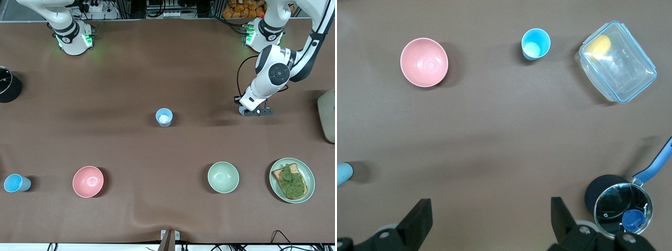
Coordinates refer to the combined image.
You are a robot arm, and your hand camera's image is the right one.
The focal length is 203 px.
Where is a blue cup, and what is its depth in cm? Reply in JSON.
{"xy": [536, 44], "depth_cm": 59.7}
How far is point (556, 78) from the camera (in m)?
0.620
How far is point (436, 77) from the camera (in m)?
0.599
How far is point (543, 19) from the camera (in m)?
0.601
